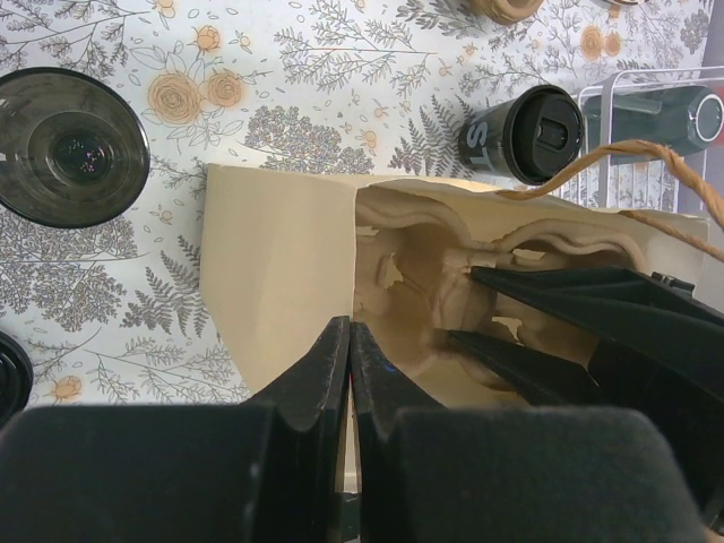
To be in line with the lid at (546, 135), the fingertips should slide 17.4 cm to the right.
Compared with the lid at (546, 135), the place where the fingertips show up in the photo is lower.
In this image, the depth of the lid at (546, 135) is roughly 39.6 cm.
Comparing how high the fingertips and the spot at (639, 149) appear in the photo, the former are lower.
